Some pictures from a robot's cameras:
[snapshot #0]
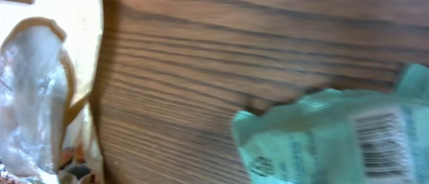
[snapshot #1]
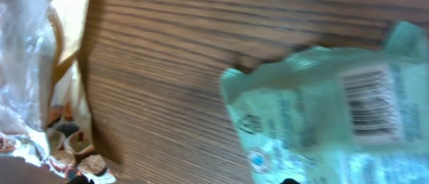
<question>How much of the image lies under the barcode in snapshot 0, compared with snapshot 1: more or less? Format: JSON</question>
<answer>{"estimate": "less"}</answer>
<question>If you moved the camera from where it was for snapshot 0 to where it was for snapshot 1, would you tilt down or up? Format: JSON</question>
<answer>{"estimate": "down"}</answer>
